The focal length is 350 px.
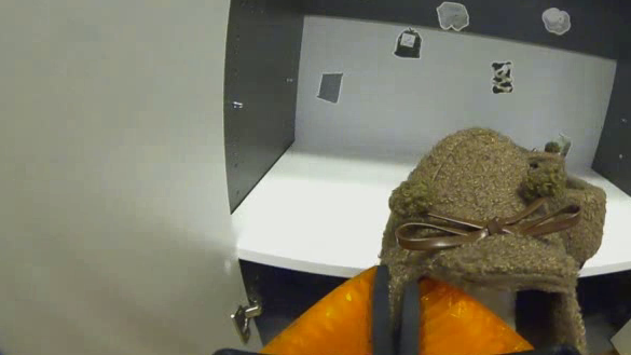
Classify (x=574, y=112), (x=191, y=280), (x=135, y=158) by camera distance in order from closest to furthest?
(x=135, y=158), (x=191, y=280), (x=574, y=112)

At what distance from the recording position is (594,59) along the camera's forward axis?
1.204 ft

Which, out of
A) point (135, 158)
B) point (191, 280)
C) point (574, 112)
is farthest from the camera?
point (574, 112)

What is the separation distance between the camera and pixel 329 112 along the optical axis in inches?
20.19

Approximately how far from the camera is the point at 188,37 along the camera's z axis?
6.98 inches

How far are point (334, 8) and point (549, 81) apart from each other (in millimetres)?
346

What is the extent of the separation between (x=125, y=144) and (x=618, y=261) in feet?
1.435

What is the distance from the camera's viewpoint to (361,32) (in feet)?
1.431

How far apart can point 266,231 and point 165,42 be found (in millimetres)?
226

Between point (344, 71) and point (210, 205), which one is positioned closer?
point (210, 205)

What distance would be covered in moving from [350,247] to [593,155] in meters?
0.472

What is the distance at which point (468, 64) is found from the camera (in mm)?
424

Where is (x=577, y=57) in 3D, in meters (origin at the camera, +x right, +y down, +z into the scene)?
(0.387, -0.189, 0.374)

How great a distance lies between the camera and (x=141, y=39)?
0.142m

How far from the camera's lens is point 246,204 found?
1.230 feet

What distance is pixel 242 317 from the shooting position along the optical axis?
0.342 meters

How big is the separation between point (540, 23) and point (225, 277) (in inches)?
21.02

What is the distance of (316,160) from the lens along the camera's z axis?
49.6cm

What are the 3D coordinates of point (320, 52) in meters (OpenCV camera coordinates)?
(0.003, -0.201, 0.464)

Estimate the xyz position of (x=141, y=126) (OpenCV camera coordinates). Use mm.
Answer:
(-93, -24, 165)

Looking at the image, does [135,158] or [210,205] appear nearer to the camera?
[135,158]

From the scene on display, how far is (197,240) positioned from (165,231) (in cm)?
4.5

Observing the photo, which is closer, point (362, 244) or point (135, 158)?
point (135, 158)
